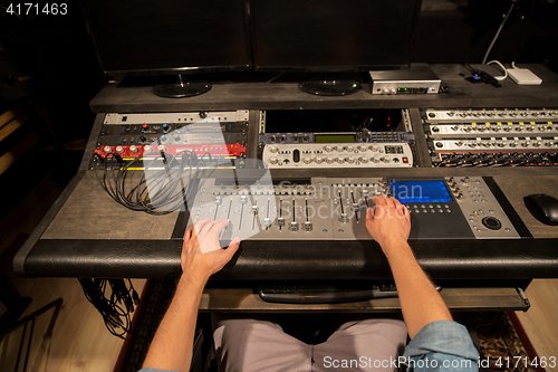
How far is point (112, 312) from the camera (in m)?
1.35
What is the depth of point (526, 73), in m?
1.41
